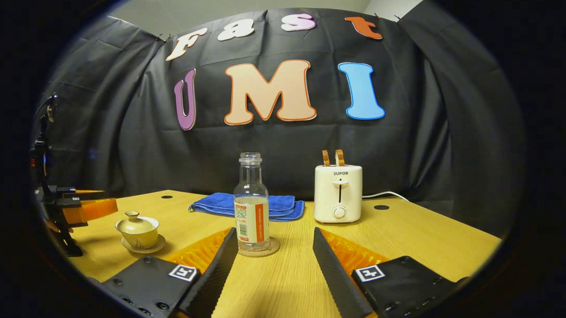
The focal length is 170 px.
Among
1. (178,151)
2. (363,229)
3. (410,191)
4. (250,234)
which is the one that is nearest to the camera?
(250,234)

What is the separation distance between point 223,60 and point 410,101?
887 millimetres

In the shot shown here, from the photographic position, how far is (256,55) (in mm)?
620

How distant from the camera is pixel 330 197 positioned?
0.380 meters

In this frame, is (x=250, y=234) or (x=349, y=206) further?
(x=349, y=206)

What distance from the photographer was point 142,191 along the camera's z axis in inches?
28.16

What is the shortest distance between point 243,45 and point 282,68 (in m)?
0.292

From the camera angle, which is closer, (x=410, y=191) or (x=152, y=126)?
(x=410, y=191)

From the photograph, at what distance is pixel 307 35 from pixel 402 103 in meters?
0.558

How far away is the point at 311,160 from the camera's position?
2.000 ft

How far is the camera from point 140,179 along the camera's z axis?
71.7cm

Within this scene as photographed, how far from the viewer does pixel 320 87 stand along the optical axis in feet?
1.912

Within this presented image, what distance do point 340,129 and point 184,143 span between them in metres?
0.691

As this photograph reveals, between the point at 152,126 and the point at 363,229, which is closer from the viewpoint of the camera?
the point at 363,229

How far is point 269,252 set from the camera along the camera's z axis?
249mm

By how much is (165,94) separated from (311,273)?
3.456ft

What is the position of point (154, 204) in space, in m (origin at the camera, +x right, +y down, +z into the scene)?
(-0.493, 0.199, 0.476)

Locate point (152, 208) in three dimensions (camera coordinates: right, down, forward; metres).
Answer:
(-0.466, 0.199, 0.431)

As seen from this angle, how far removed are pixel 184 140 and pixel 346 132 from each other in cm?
71.4

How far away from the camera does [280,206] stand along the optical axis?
0.489 metres

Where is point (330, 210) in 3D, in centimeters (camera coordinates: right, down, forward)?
(11.6, 14.2, 37.8)

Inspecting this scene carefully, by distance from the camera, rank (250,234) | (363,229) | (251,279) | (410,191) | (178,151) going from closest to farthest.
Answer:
(251,279)
(250,234)
(363,229)
(410,191)
(178,151)

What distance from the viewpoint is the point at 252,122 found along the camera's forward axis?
63.3 cm
